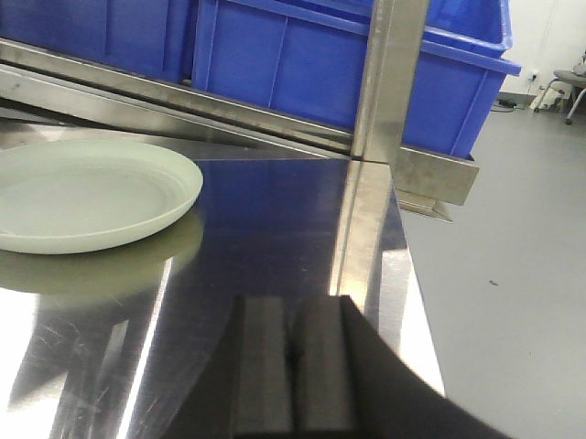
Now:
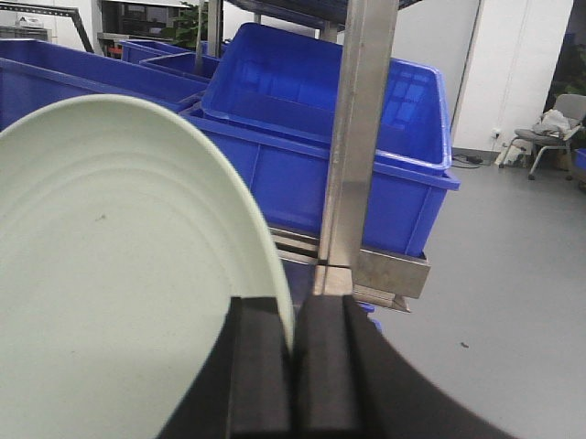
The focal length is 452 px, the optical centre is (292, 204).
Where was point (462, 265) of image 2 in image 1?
[492, 207]
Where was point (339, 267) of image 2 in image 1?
[376, 163]
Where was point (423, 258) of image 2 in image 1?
[471, 160]
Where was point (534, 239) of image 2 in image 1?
[569, 183]
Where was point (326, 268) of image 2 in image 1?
[361, 164]
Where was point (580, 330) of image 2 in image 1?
out of view
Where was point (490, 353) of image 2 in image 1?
[520, 292]
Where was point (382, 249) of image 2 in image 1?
[424, 148]
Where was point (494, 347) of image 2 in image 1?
[525, 286]
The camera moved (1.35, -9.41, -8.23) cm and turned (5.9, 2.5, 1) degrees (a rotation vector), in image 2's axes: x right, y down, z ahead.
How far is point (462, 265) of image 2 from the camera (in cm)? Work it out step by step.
In image 1: (492, 207)
Lens distortion: small
Without the rotation = (492, 207) rotated by (-5.9, -2.5, -1) degrees = (470, 250)
Disparity in y = 250 - 265 = -15 px
Pixels from centre = 250 - 204 = 46 px
Depth = (focal length * move down - pixels from centre * move ahead) / disparity = (452 * (-9.41) - 46 * (-8.23)) / (-15) = (-4253.32 - (-378.58)) / (-15) = -3874.74 / (-15) = 258.3 cm
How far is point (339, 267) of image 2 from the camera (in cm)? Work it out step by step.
In image 1: (376, 163)
Lens distortion: small
Without the rotation = (376, 163) rotated by (-5.9, -2.5, -1) degrees = (355, 209)
Disparity in y = 209 - 267 = -58 px
Pixels from centre = 209 - 204 = 5 px
Depth = (focal length * move down - pixels from centre * move ahead) / disparity = (452 * (-9.41) - 5 * (-8.23)) / (-58) = (-4253.32 - (-41.15)) / (-58) = -4212.17 / (-58) = 72.6 cm
